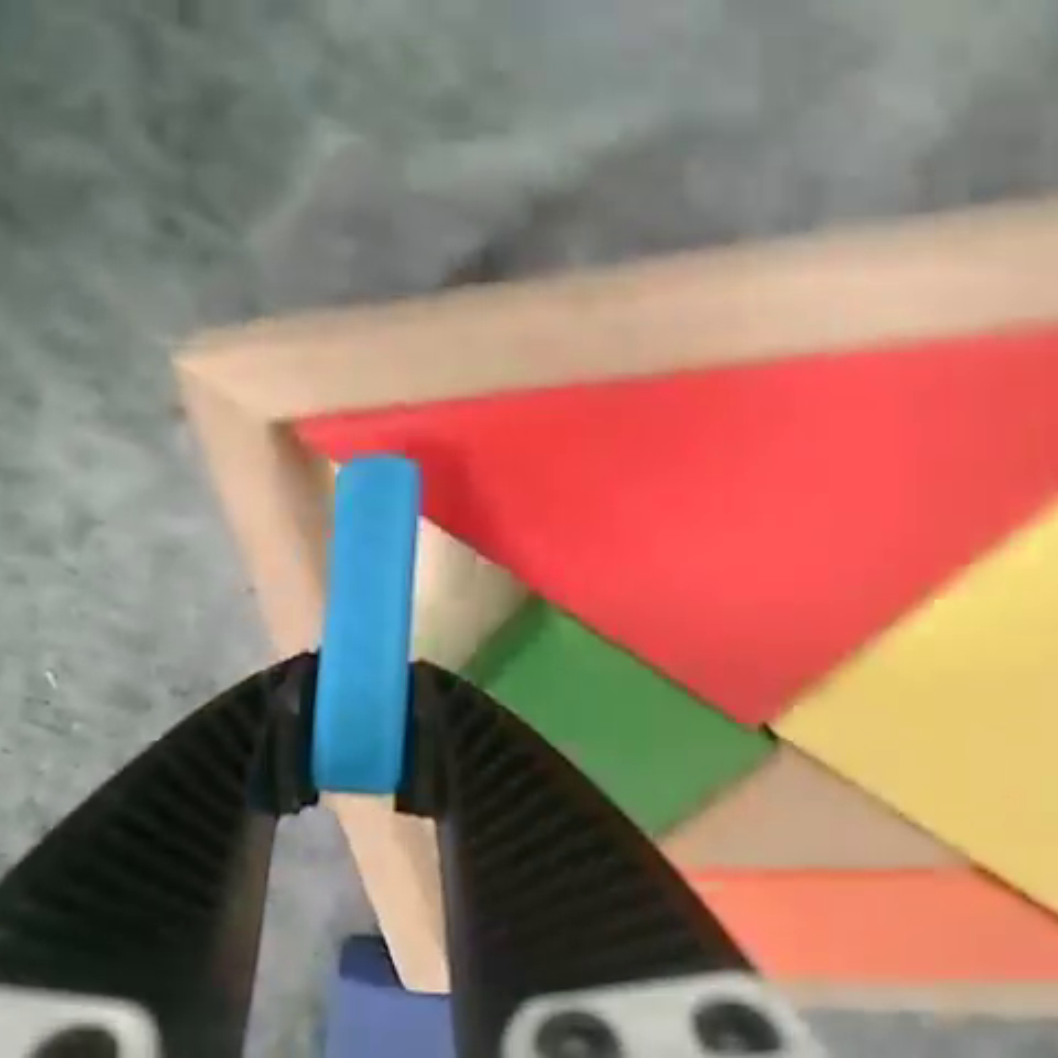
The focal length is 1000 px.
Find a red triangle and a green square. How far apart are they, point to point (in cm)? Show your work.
Red triangle: at (737, 505), depth ≈ 11.6 cm
Green square: at (616, 717), depth ≈ 13.4 cm
Difference across the image ≈ 3.0 cm
Depth difference = 13.4 - 11.6 = 1.8 cm
Distance = sqrt(difference across the image^2 + depth difference^2) = sqrt(3.0^2 + 1.8^2) = 3.5 cm
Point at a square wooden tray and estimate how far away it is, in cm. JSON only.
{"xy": [270, 497], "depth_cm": 13.1}
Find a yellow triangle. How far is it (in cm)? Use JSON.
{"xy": [979, 730], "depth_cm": 12.9}
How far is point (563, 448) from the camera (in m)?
0.116
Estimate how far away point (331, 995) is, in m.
0.198
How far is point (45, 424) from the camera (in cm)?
13.7
